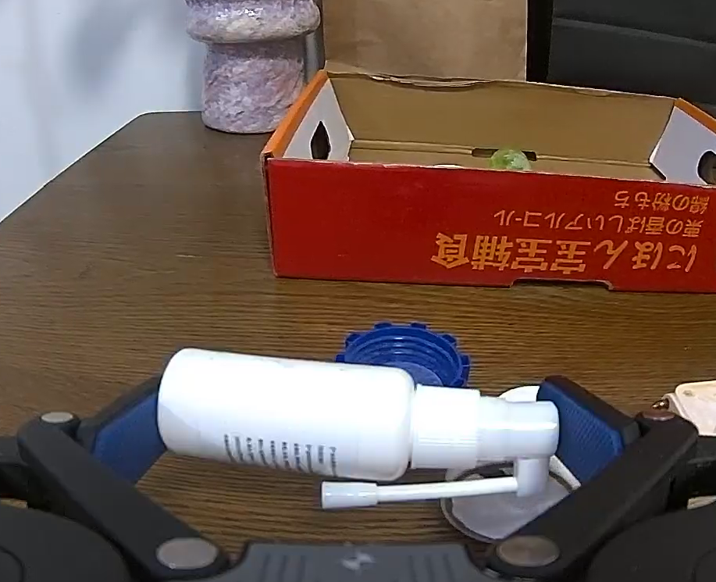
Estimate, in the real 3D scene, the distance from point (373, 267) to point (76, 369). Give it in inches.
6.4 in
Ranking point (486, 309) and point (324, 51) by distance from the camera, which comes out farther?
Point (324, 51) is further away.
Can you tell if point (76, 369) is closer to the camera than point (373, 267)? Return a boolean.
True
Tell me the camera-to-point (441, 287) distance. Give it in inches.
Roughly 12.5 in from the viewpoint.
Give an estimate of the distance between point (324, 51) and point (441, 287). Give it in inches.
roughly 13.8 in
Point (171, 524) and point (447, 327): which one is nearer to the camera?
I'd say point (171, 524).
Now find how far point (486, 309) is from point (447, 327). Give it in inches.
approx 1.1 in
